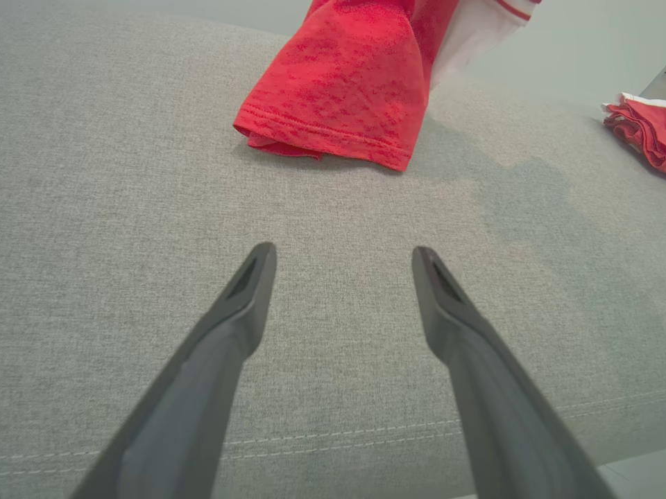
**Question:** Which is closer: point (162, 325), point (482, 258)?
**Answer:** Point (162, 325)

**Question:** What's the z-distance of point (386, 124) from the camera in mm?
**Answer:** 258 mm

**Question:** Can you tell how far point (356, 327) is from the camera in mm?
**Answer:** 204 mm

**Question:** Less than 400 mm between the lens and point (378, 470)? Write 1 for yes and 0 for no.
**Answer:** 1

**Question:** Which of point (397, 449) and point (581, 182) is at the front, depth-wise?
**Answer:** Point (397, 449)

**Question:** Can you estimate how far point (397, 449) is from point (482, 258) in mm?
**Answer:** 145 mm

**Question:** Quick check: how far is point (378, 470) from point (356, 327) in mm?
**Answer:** 76 mm

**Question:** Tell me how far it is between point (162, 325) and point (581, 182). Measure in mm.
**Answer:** 403 mm

